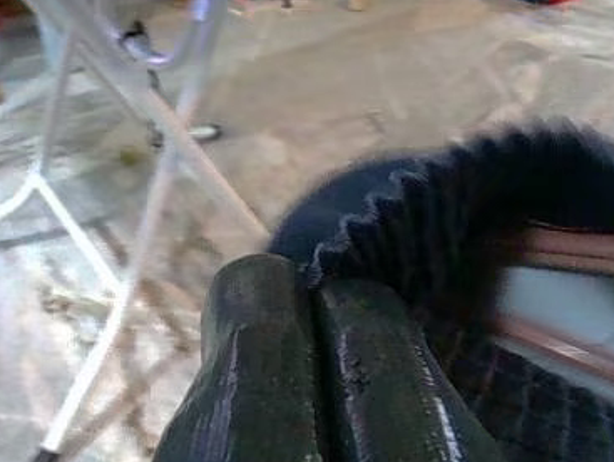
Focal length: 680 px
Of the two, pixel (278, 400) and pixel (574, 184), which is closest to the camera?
pixel (278, 400)
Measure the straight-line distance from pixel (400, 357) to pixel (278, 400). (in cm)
1.4
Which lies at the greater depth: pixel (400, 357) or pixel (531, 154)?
pixel (531, 154)
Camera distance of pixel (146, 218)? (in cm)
86.1
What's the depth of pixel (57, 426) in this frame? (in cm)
88.4
